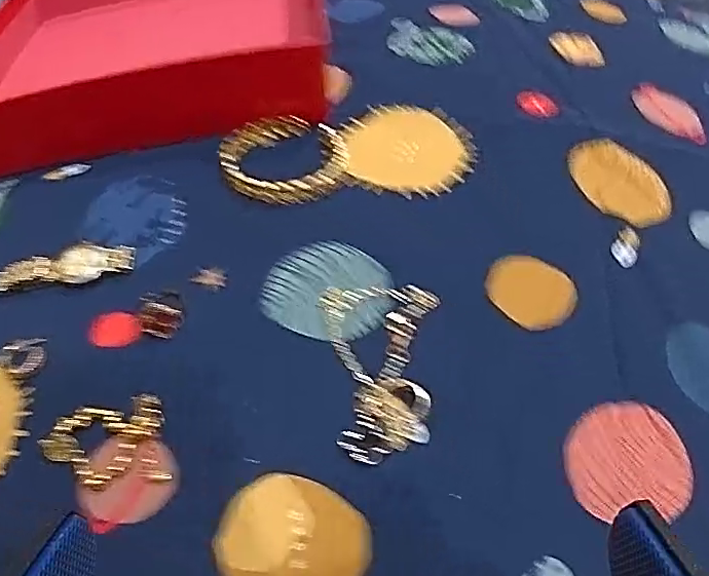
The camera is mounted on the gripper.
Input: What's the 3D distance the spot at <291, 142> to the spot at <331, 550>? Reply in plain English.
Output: Straight-line distance, the spot at <291, 142> to the spot at <331, 550>: 20.3 cm.
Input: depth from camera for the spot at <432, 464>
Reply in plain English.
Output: The camera sees the spot at <432, 464> at a depth of 19.9 cm.
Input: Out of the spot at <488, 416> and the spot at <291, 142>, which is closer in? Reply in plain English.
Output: Of the spot at <488, 416> and the spot at <291, 142>, the shallower in depth is the spot at <488, 416>.
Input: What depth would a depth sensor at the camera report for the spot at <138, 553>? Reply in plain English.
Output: Seen from the camera, the spot at <138, 553> lies at a depth of 18.2 cm.
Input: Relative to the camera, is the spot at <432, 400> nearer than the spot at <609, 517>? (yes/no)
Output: no
